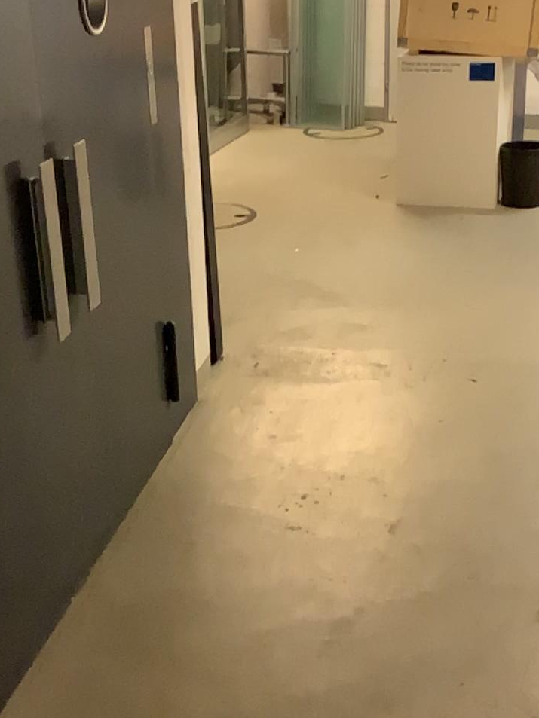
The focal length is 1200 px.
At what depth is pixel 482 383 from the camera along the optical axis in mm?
4661

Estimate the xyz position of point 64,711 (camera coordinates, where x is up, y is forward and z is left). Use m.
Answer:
(-0.84, 2.88, 0.49)

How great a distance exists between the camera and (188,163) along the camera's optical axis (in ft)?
14.0

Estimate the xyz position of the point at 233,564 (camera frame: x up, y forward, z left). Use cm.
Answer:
(-60, 349, 10)

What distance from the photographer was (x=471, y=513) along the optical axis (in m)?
3.70

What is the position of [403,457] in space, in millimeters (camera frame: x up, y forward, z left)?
(-336, 4084, -457)

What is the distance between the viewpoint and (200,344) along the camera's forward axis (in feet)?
14.7

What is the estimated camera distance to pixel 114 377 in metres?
3.72

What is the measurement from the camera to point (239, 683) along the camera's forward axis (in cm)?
296

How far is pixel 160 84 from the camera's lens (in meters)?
4.02

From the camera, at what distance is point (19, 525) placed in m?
2.98

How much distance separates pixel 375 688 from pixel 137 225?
1722 millimetres

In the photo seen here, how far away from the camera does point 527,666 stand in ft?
9.75
